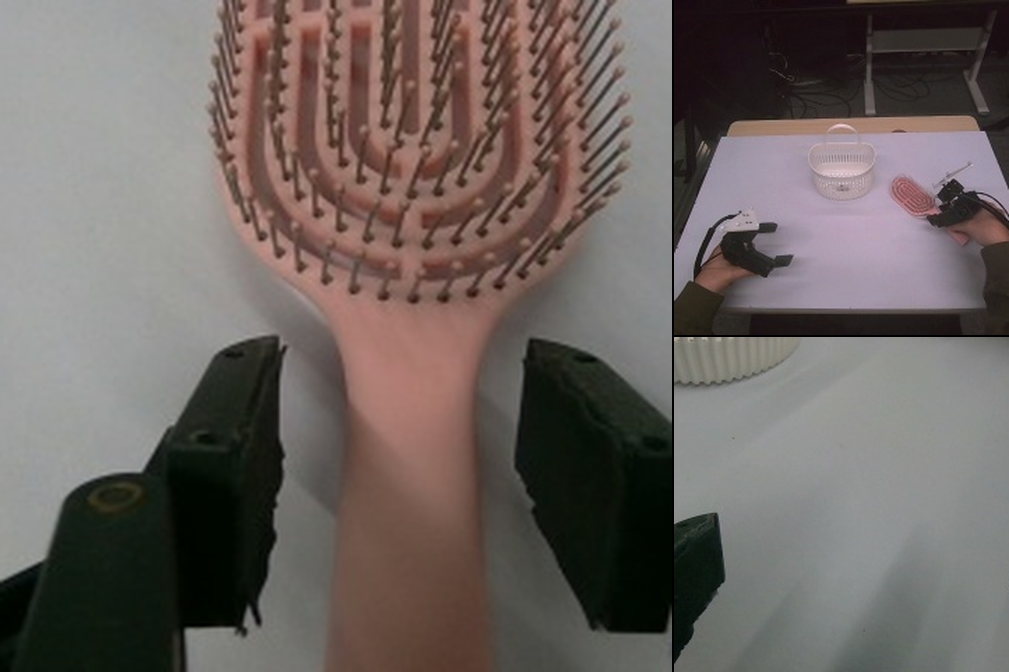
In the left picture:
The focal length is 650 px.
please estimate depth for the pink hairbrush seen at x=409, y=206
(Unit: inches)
about 4.3 inches
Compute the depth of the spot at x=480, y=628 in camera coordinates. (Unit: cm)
about 8.3 centimeters
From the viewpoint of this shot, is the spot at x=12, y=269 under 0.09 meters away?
no
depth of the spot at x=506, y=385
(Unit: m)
about 0.119 meters
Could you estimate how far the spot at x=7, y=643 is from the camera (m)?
about 0.062 meters
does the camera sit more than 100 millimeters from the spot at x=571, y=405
no
